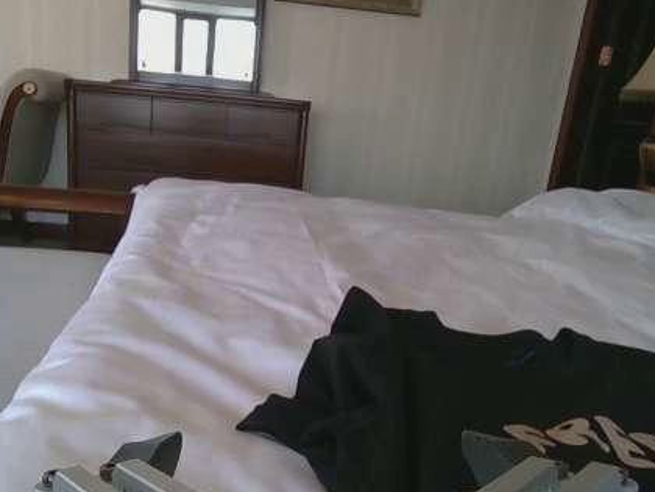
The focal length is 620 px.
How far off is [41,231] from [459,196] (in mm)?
2406

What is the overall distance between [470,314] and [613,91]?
327.9 centimetres

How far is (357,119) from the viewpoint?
3.585m

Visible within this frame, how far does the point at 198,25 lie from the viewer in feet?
10.864

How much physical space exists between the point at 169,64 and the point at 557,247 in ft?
8.804

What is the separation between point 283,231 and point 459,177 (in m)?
2.869

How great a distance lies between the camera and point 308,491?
349 millimetres

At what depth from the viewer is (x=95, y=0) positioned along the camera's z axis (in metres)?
3.224

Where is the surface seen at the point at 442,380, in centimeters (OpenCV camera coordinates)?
(9.0, 10.6, 48.3)

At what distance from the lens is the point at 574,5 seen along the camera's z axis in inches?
143.63

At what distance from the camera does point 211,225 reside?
1.098 m

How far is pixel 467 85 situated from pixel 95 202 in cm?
263.0

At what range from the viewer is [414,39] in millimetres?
3545

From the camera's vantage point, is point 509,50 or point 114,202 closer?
point 114,202

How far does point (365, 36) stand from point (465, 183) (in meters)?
1.023

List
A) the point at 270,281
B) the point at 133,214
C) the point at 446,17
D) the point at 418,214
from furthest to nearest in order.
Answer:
the point at 446,17, the point at 418,214, the point at 133,214, the point at 270,281

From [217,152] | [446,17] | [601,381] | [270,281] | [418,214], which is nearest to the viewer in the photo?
[601,381]

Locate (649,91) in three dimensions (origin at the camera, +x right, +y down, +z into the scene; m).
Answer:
(1.211, -0.576, 2.451)

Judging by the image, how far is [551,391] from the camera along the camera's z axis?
53.5 centimetres

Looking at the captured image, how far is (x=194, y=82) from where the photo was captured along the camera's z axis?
335.0 cm

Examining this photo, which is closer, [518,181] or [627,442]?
[627,442]

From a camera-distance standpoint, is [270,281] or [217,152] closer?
[270,281]

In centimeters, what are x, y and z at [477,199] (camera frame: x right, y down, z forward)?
(89.7, -27.3, 379.9)
